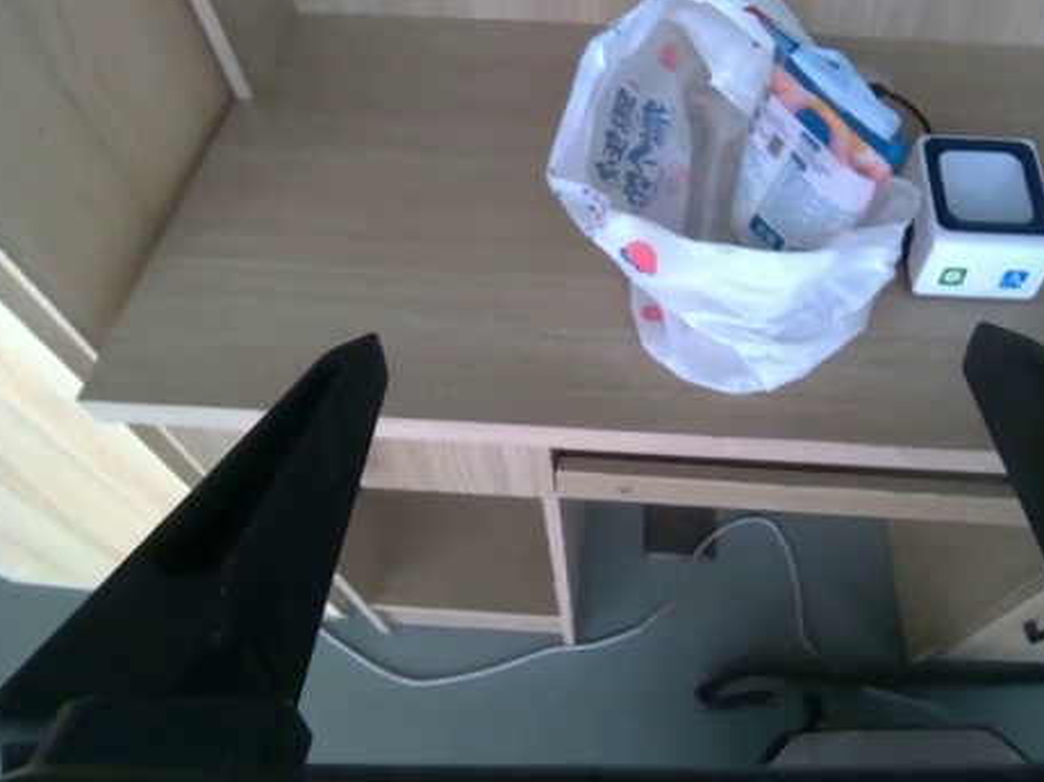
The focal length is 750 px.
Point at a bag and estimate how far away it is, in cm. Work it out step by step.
Pixel: (747, 312)
Endpoints: (610, 27), (837, 349)
Size in pixels = √((837 - 610)² + (349 - 27)²) = 394 px
Actual size ≈ 27.3 cm
Distance from the camera = focal length × actual size / size in pixels = 750 × 27.3 / 394 = 52.0 cm
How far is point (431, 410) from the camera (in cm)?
50.2
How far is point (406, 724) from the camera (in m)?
1.037
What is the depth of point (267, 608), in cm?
9.1
